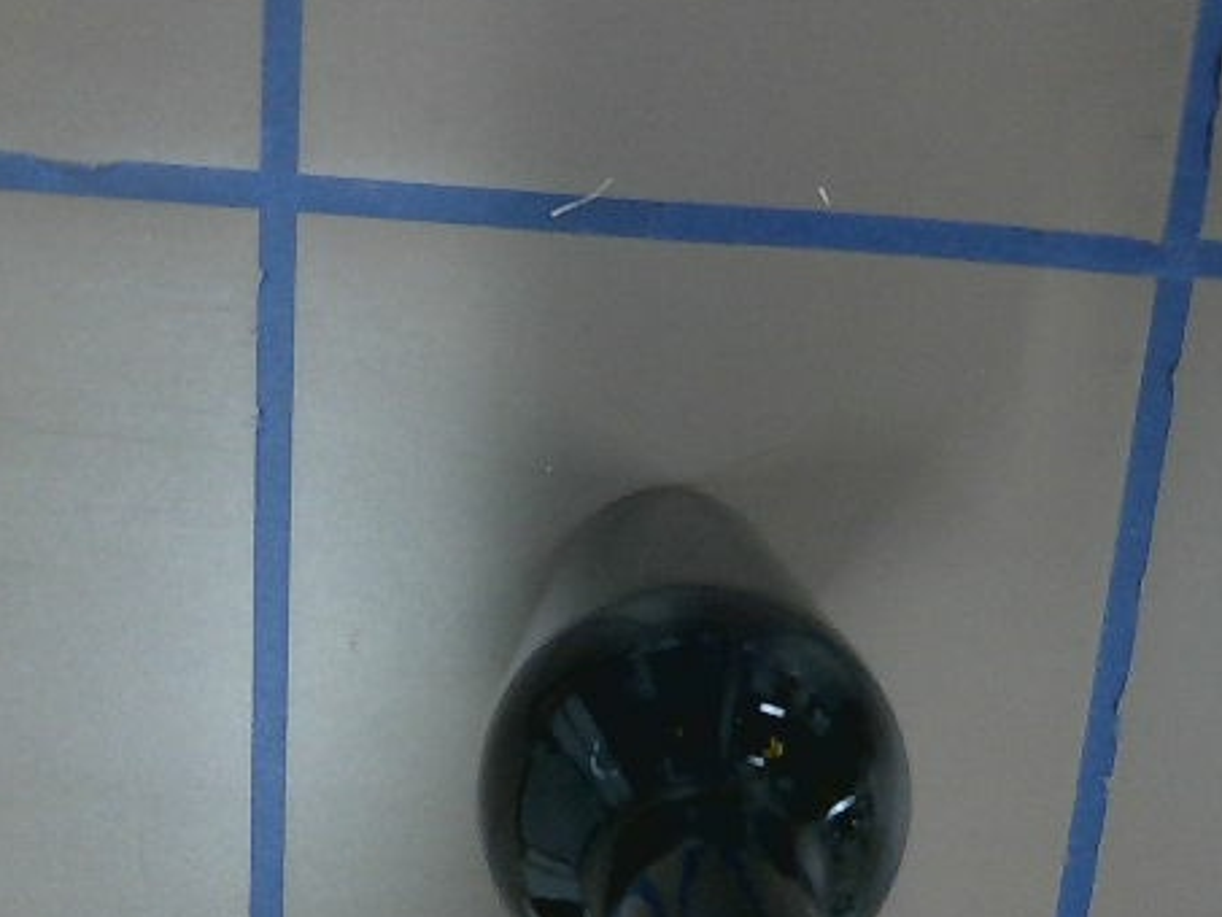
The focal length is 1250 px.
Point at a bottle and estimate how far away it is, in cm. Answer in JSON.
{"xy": [697, 775], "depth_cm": 18.2}
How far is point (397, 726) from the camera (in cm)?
36.0
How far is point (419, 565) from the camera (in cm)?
35.0
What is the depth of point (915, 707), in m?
0.361
